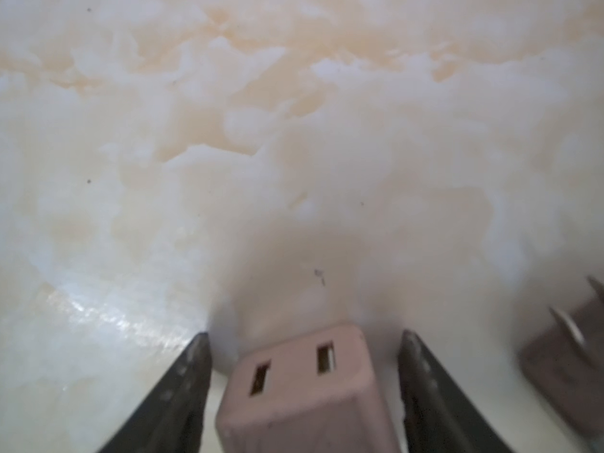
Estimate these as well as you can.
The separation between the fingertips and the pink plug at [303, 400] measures 2.8 centimeters.
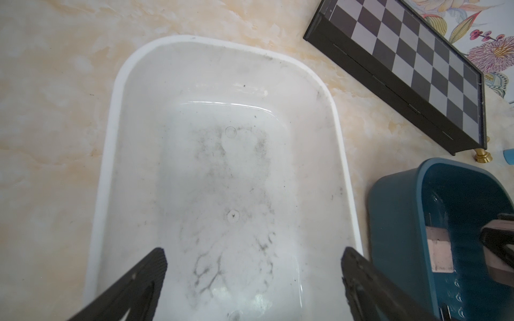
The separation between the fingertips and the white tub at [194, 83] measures 14.7 centimeters.
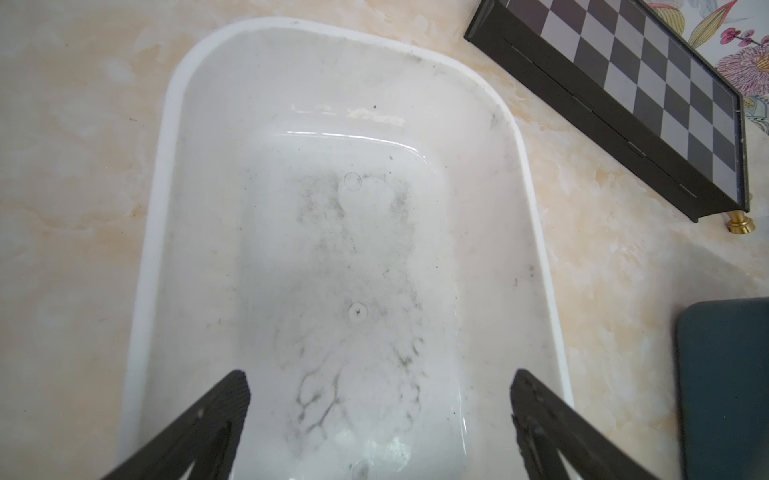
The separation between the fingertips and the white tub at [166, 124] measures 11.3 centimeters.
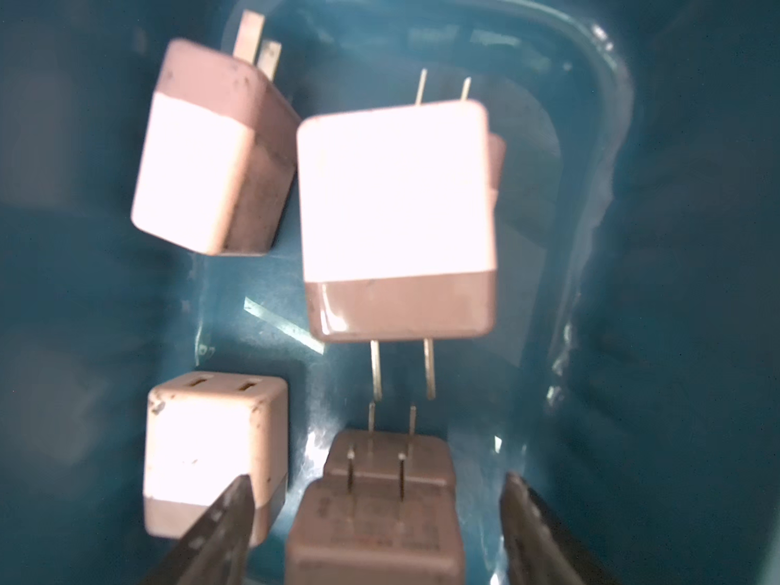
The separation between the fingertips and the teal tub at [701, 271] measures 9.5 centimeters.
